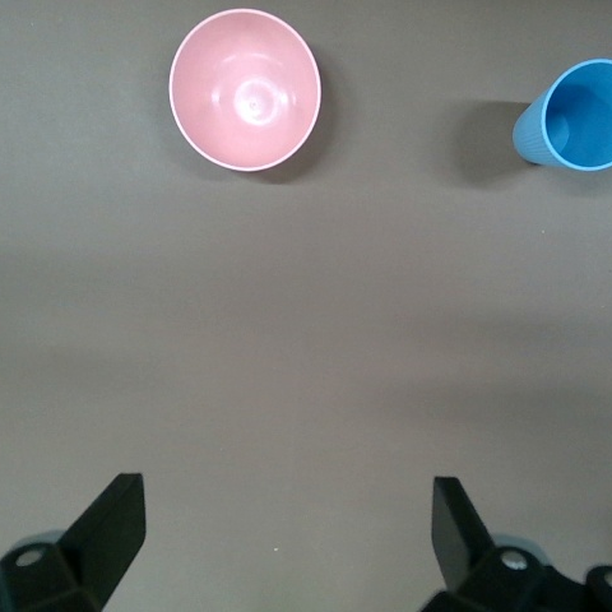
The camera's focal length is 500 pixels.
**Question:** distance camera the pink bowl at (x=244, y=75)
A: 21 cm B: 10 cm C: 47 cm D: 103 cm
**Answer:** C

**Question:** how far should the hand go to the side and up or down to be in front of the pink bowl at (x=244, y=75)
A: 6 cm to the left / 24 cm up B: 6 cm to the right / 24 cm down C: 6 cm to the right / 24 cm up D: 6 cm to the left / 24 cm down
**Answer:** A

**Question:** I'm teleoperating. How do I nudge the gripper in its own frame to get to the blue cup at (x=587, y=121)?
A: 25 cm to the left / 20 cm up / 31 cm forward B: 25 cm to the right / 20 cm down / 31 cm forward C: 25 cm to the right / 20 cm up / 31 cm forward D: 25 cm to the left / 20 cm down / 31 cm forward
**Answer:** C

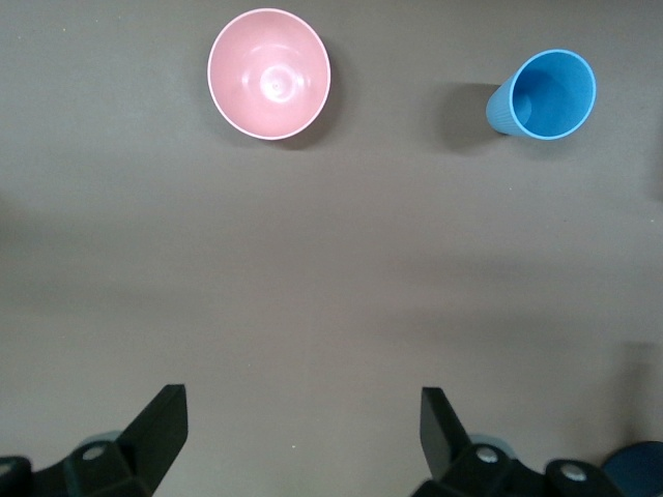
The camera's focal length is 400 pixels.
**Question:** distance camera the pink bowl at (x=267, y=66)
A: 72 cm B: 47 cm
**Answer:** B

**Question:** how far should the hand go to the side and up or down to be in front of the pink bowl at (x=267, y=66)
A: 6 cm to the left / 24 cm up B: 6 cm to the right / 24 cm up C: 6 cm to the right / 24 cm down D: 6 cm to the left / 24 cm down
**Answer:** A

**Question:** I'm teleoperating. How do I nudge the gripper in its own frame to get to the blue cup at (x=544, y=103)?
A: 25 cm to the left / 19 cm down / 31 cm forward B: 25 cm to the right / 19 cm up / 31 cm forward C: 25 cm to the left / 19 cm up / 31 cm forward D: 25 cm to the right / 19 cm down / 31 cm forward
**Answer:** B

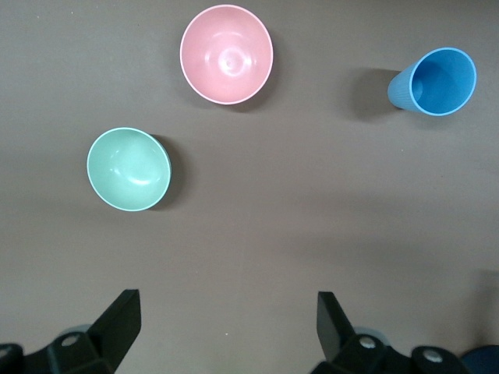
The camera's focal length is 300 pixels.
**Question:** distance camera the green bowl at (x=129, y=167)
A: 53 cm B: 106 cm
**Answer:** A

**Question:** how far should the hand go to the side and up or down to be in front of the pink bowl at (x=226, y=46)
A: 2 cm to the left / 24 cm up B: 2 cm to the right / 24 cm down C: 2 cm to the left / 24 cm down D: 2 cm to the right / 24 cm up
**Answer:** A

